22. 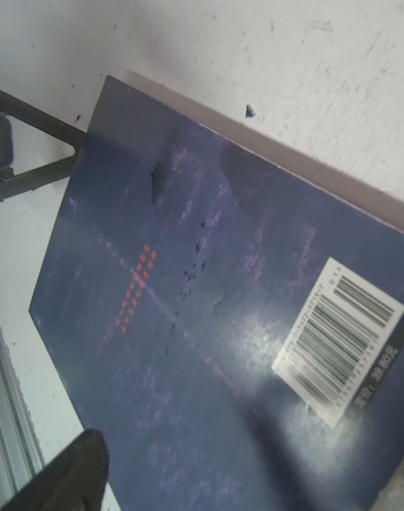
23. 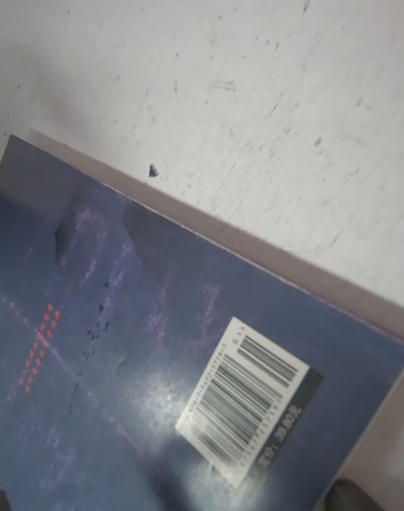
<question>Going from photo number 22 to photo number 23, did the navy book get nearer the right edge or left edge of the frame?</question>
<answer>left edge</answer>
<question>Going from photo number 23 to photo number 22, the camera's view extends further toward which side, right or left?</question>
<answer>left</answer>
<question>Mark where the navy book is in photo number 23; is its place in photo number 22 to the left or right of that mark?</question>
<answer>right</answer>
